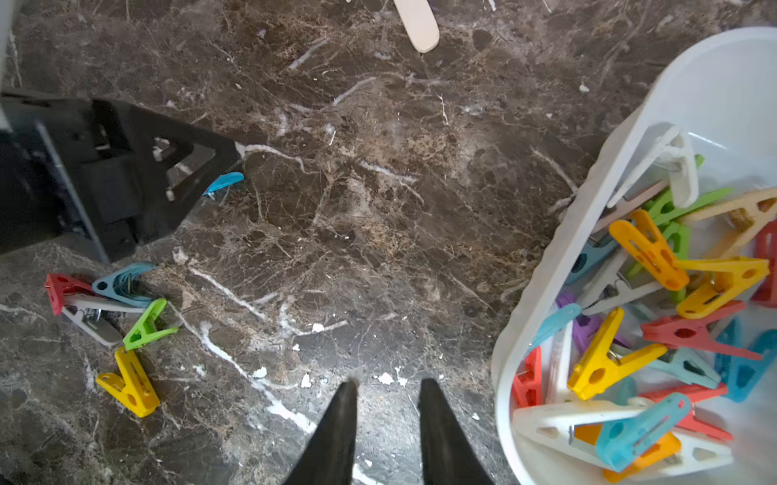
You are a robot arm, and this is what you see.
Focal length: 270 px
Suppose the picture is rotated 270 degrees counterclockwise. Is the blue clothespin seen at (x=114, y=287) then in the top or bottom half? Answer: top
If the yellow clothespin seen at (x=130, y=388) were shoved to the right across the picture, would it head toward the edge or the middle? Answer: the middle
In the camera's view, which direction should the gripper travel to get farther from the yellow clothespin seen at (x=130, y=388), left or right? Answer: right
